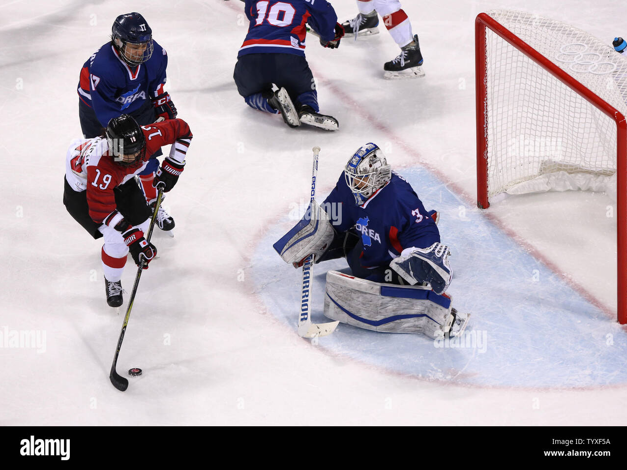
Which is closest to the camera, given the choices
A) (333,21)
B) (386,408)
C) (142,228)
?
(386,408)

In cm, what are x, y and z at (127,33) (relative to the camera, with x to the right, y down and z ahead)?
(-91, -98, 800)

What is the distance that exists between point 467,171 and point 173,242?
2.09 meters

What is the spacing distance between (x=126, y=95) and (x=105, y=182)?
147cm

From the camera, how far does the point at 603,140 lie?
8.82m

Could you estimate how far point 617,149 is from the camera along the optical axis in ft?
23.3

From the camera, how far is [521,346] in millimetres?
7370

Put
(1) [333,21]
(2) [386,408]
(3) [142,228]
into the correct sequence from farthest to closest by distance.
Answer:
(1) [333,21], (3) [142,228], (2) [386,408]

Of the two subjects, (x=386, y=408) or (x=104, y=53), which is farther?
(x=104, y=53)

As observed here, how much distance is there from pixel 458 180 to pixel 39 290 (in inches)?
113

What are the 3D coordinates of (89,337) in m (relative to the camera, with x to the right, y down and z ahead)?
(-1.05, 0.48, 7.67)

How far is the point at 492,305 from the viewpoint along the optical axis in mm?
7913

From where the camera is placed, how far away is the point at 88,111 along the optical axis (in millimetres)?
8923

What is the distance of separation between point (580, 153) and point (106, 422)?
3878 millimetres

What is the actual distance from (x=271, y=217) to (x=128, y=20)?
1858mm

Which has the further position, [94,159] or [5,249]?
[5,249]

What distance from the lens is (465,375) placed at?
7.07 m

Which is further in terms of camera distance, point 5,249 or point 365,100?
point 365,100

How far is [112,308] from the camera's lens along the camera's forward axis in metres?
8.05

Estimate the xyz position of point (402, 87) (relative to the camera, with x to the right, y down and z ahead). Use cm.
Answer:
(65, -108, 1199)

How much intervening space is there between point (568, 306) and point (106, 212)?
2.26m

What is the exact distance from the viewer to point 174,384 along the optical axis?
7.10m

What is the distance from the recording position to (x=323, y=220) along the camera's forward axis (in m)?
7.85
